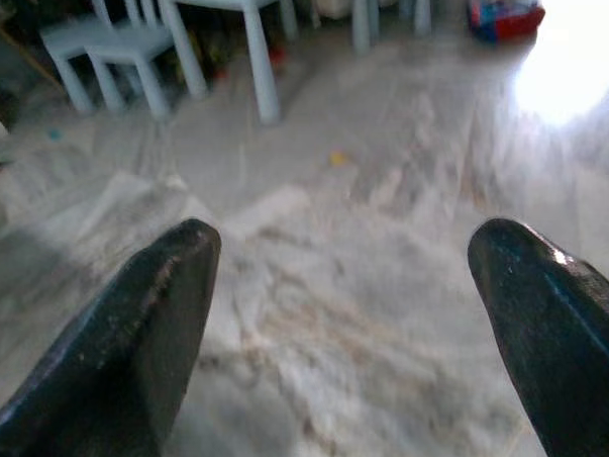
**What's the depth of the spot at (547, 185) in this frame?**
Depth: 1127 millimetres.

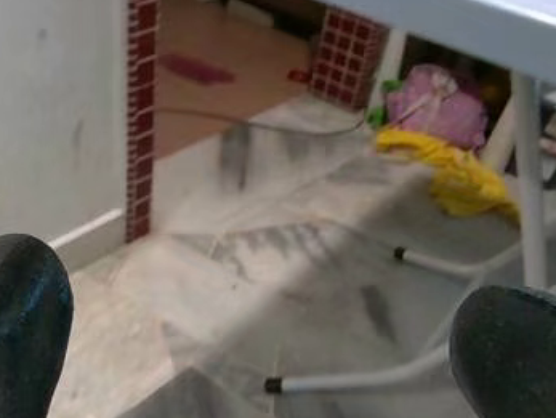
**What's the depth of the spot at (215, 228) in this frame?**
Depth: 1396 millimetres.

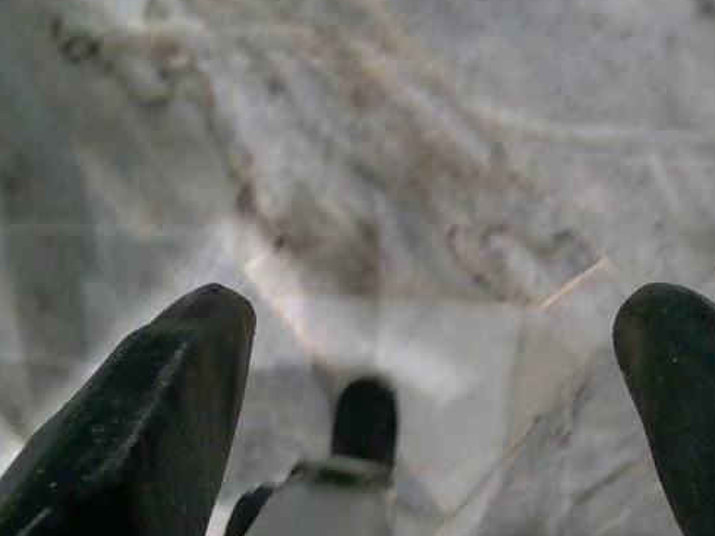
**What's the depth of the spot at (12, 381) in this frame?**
Depth: 660 millimetres.

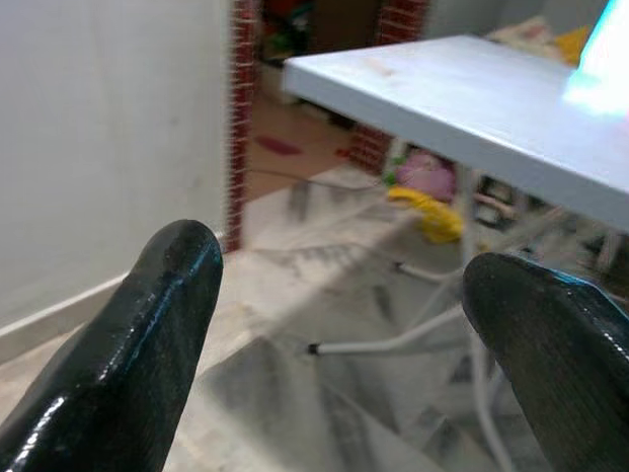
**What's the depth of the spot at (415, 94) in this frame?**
Depth: 559 millimetres.

